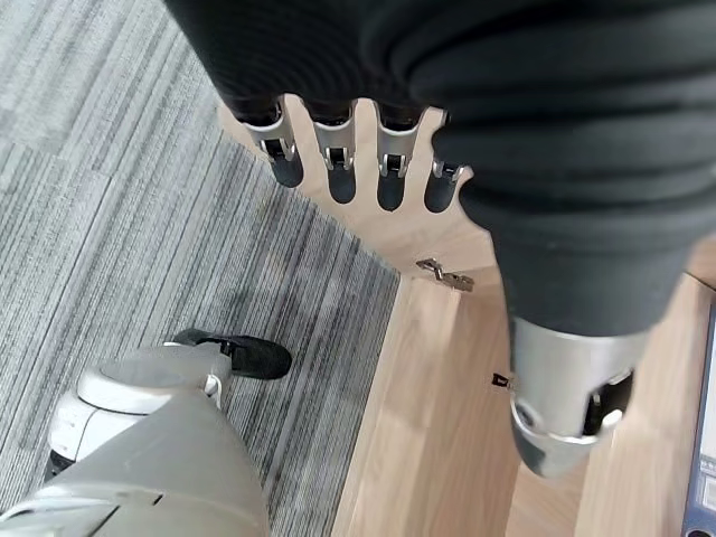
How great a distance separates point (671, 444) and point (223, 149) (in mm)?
707

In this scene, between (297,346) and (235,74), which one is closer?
(235,74)

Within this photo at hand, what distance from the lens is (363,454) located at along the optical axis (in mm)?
636

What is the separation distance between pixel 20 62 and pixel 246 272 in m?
0.438

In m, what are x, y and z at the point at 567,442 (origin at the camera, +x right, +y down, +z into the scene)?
(0.046, 0.035, 0.080)

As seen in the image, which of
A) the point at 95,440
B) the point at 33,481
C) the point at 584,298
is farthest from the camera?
the point at 33,481

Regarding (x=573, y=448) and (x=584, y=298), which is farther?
(x=573, y=448)

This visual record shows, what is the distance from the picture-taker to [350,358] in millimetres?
678

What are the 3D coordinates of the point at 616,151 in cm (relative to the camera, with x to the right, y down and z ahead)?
(3.3, -1.8, 4.6)

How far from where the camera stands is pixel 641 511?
0.992ft

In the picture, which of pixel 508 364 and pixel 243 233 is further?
pixel 508 364

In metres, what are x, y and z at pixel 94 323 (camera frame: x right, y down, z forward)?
(-0.406, 0.055, 0.528)

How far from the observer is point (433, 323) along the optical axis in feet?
2.182

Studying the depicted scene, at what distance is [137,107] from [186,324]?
0.353 m

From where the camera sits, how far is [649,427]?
0.310 meters

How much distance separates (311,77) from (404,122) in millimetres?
71

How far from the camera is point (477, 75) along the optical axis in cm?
5.0

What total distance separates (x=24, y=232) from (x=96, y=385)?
15.80 inches

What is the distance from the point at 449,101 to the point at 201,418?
0.821 ft

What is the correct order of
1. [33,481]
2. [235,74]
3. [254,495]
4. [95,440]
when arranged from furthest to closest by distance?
[33,481], [95,440], [254,495], [235,74]

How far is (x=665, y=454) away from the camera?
1.039 feet

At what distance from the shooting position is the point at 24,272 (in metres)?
0.499

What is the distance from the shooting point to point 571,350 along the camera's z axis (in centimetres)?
6.6
